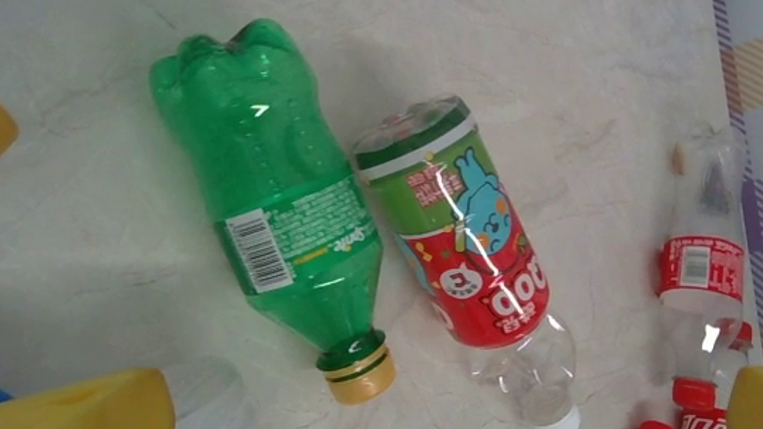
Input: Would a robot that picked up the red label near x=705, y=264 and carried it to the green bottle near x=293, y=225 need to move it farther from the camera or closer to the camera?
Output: Closer.
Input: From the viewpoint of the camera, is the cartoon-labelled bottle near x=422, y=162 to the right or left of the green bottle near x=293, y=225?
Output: Right.
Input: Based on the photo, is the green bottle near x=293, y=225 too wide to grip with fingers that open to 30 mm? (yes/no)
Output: Yes.
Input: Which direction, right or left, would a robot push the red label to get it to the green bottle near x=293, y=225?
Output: Left.
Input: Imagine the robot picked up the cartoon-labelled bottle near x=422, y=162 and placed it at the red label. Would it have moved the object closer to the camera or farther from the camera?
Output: Farther.
